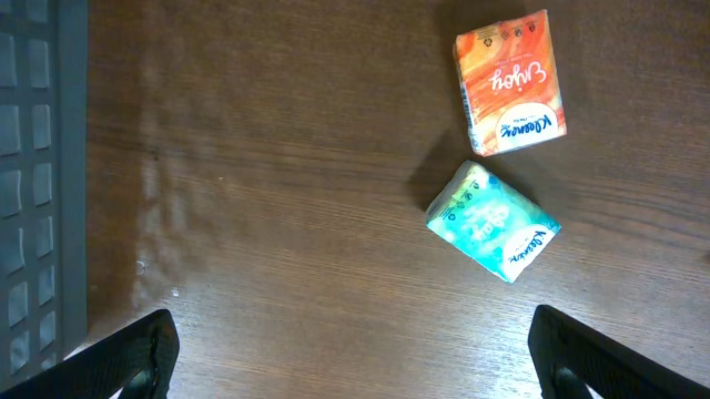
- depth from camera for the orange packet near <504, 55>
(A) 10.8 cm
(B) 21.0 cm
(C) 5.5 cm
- B
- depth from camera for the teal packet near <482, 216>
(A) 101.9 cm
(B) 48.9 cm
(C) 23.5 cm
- C
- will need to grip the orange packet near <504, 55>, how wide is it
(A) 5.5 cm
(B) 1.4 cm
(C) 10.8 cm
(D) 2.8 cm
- A
